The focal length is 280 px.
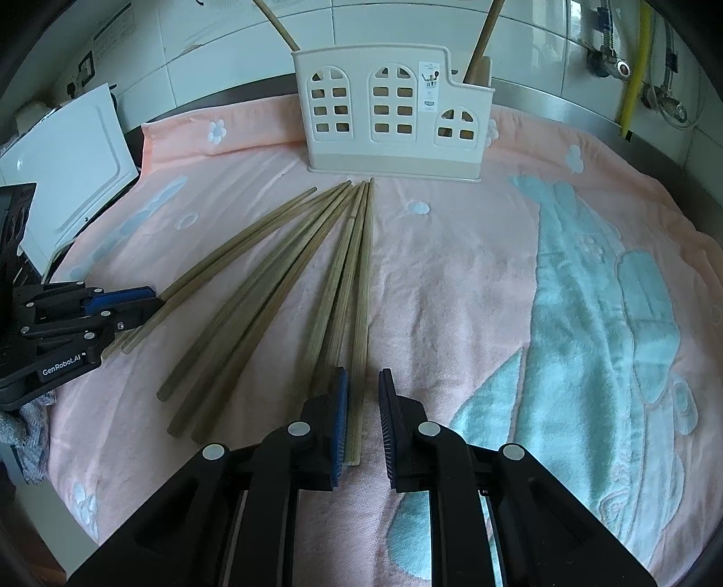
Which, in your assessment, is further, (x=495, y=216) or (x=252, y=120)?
(x=252, y=120)

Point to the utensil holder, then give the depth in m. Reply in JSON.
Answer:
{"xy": [393, 113], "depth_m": 0.212}

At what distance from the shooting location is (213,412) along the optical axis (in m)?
0.119

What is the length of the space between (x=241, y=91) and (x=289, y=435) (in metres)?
0.479

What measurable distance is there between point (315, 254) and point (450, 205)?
12.8 cm

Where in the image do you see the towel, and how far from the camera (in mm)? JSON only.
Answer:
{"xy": [474, 280], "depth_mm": 166}

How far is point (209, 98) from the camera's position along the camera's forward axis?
32.4 cm

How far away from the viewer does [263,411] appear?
120mm

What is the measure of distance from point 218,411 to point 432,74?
29.4 cm

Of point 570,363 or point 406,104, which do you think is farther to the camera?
point 406,104

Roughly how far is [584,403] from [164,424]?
0.227 metres

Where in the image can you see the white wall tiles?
(217,54)

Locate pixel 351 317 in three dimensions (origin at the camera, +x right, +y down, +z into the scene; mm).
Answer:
(-5, 6, 153)

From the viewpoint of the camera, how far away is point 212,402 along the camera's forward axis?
123 millimetres

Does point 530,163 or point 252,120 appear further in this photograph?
point 252,120

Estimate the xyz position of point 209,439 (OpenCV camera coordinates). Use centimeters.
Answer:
(-7.4, 6.5, 11.1)

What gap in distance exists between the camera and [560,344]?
131mm

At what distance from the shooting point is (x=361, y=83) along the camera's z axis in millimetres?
193

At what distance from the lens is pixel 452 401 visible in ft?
0.392

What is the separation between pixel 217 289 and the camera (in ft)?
0.569
